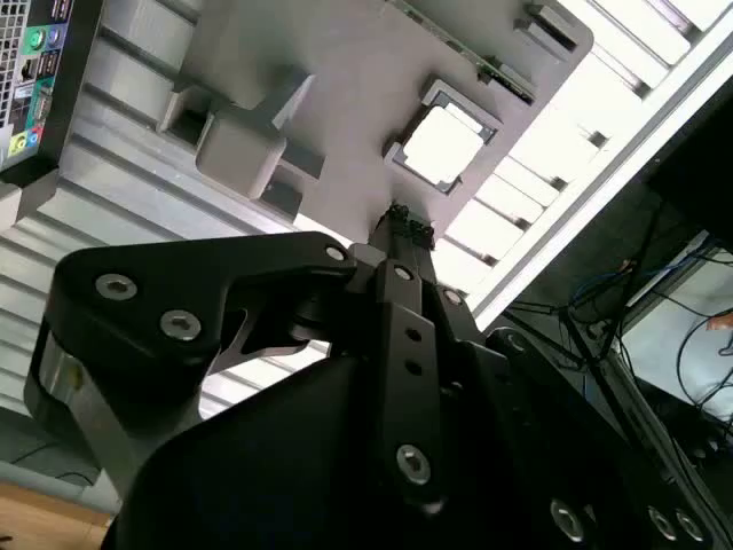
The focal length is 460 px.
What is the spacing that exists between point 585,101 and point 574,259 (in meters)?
1.15

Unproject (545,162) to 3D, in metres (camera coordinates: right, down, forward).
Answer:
(0.133, -0.081, 0.333)

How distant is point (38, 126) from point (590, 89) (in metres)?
0.37

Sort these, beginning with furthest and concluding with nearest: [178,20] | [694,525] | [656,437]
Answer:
[656,437]
[178,20]
[694,525]

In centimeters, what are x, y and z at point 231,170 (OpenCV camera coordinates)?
(-5.4, -4.2, 18.7)

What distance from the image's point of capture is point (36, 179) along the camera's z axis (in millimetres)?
303

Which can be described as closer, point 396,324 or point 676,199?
point 396,324

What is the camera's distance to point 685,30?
28.5 cm

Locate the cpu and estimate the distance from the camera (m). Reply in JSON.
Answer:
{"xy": [444, 148], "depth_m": 0.306}

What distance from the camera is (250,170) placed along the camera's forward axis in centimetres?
18.7

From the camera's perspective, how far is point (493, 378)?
92mm

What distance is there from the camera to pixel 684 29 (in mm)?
285

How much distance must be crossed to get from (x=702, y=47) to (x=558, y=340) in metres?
1.20

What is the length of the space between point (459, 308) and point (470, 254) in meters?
0.26

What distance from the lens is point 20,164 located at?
30.1cm

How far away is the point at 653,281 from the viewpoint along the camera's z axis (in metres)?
1.10

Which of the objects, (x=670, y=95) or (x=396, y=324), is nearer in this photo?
(x=396, y=324)

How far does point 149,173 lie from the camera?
1.125 ft
